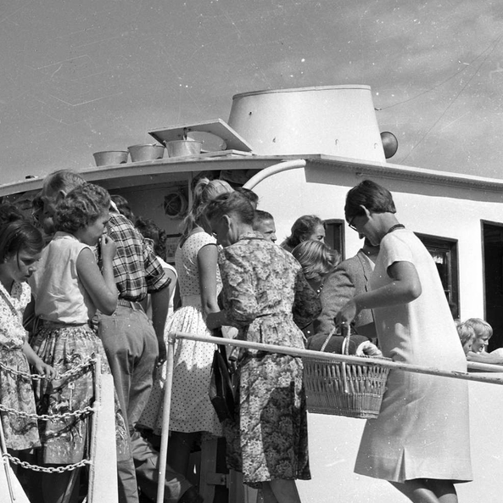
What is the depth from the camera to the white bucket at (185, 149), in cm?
814.1
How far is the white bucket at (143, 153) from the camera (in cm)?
829.7
